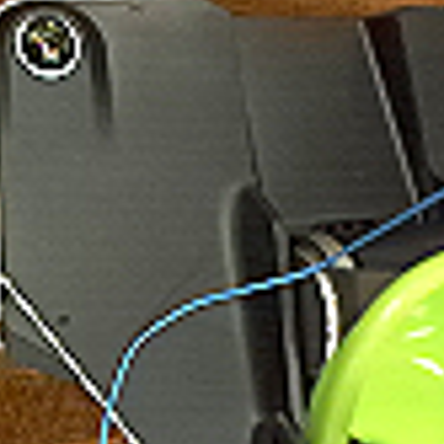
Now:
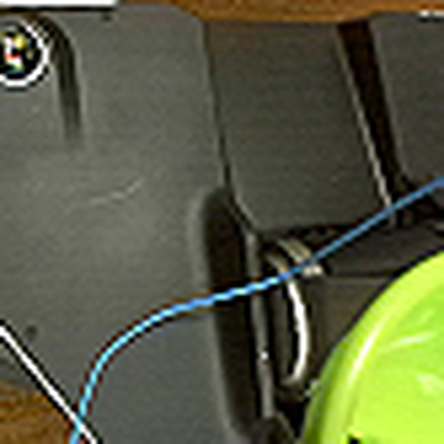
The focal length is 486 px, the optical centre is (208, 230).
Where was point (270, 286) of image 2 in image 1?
[298, 279]
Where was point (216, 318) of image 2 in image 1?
[244, 308]
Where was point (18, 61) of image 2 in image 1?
[52, 54]
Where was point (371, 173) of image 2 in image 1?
[398, 168]
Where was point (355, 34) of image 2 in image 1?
[382, 29]
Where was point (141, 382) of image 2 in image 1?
[171, 371]
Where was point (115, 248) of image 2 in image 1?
[145, 240]
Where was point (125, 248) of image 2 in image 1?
[155, 240]
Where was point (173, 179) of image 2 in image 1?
[203, 172]
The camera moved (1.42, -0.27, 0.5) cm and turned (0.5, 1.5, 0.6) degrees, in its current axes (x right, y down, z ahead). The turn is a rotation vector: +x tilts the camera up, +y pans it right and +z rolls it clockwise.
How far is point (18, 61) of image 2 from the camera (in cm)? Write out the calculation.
In image 1: (52, 54)
Lens distortion: small
With the camera's turn undone = (52, 54) rotated by (-0.5, -1.5, -0.6) degrees = (37, 59)
Parallax in x = 37 - 18 = 19 px
Pixels from centre = 37 - 208 = -171 px
Depth = (focal length × move right - pixels from centre × move ahead) / parallax = (486 × 1.42 - (-171) × 0.5) / 19 = (690.12 - (-85.5)) / 19 = 775.62 / 19 = 40.8 cm
